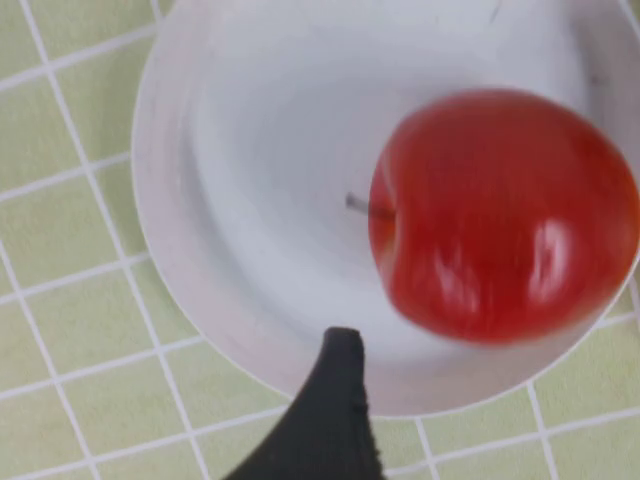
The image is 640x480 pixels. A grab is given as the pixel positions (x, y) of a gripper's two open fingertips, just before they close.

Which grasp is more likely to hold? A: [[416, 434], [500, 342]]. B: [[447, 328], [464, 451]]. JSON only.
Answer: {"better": "B", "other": "slips"}

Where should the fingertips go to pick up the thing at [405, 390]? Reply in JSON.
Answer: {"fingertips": [[456, 358], [456, 429]]}

